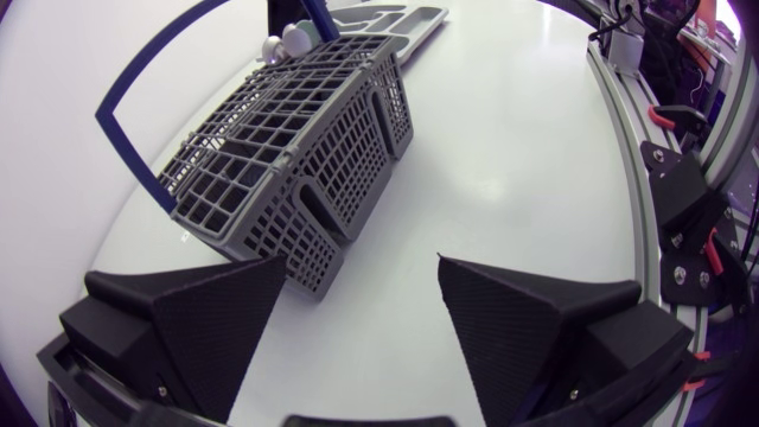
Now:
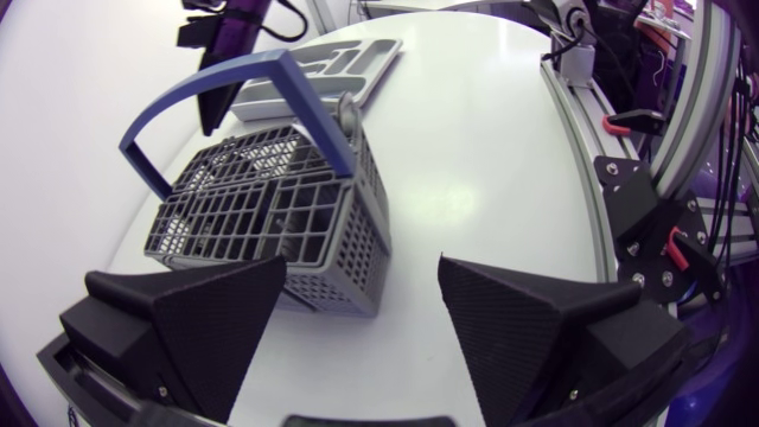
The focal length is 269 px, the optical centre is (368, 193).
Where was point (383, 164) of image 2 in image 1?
[421, 121]
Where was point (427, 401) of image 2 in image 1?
[443, 384]
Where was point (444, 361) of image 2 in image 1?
hidden
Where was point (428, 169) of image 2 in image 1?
[469, 130]
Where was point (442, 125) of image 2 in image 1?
[486, 91]
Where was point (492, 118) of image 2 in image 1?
[537, 91]
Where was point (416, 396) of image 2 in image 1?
[432, 377]
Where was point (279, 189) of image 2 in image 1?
moved
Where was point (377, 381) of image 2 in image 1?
[390, 354]
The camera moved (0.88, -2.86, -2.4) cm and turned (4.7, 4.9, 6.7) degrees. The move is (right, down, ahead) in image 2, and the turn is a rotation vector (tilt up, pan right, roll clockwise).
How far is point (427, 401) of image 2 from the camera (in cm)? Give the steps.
Match in image 1: (443, 384)
Lens distortion: too large to triangulate
Estimated depth: about 16.5 cm
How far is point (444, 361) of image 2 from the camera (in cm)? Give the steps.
Match in image 1: hidden, so can't triangulate
Estimated depth: about 18.4 cm
